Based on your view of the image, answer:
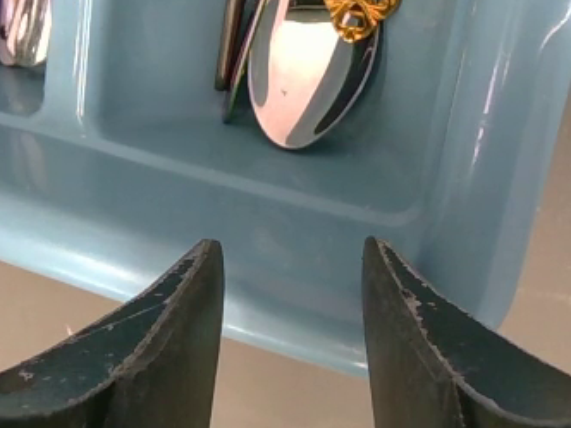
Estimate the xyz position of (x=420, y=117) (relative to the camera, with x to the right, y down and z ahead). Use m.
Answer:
(0.044, -0.031, 0.216)

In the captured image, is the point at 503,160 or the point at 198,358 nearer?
the point at 198,358

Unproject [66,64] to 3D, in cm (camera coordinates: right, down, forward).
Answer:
(-6.8, -4.6, 20.7)

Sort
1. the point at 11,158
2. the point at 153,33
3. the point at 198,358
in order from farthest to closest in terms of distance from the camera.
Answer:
1. the point at 153,33
2. the point at 11,158
3. the point at 198,358

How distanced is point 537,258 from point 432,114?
6.3 centimetres

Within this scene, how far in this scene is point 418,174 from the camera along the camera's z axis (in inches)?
8.32

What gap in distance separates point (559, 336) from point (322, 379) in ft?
0.300

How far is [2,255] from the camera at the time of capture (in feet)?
0.595

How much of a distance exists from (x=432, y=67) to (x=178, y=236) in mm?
98

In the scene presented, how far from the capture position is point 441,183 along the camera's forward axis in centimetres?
15.3

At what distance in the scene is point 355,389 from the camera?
10.51 inches

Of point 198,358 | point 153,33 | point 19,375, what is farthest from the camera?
point 153,33

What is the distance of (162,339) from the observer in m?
0.091

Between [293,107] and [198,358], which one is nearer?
[198,358]

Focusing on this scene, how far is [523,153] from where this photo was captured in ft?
0.440

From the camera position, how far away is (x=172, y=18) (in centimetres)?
21.9

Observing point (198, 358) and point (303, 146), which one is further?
point (303, 146)

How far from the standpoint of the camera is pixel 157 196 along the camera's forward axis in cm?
19.0

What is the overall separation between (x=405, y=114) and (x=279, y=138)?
0.042 metres

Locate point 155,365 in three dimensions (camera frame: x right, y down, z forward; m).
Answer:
(-0.016, 0.018, 0.083)

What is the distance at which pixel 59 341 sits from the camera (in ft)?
1.018

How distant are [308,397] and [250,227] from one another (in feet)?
0.391

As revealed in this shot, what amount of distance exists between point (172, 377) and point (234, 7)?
6.31 inches
